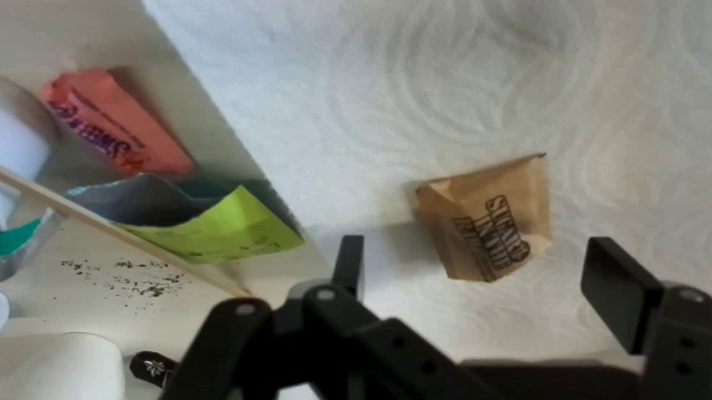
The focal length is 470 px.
Let me know whether the brown sugar packet exceeds 20 mm in width.
1. No
2. Yes
2
Next: the paper towel or the brown sugar packet, which is closer to the camera?
1. the brown sugar packet
2. the paper towel
2
Taking depth into account, what's the distance between the brown sugar packet near x=490, y=219 and the paper towel near x=471, y=76?
1. 51 mm
2. 24 mm
1
